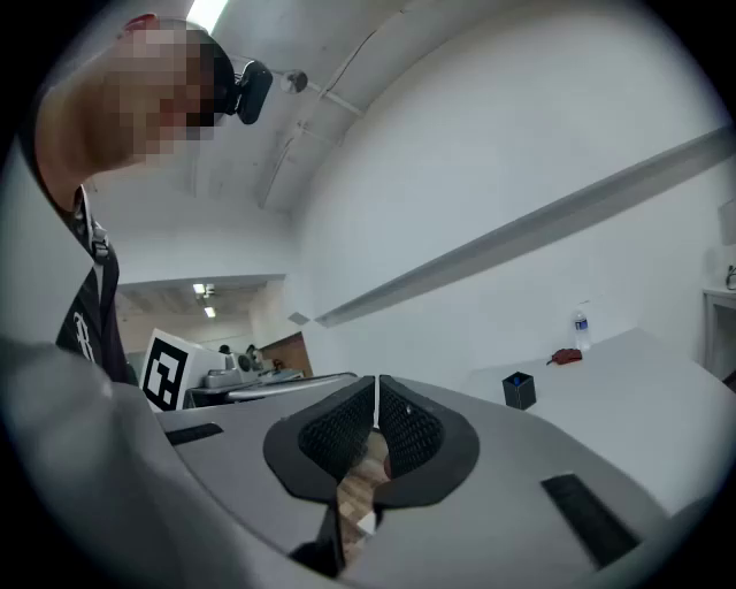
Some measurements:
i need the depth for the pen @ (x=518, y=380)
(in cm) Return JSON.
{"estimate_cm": 45.4}
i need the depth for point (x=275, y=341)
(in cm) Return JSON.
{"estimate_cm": 315.1}
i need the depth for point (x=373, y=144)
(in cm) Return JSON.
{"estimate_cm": 107.5}
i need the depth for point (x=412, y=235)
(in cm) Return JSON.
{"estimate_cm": 93.9}
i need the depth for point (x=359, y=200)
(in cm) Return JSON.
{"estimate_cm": 121.0}
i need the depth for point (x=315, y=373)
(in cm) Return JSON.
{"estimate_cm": 190.3}
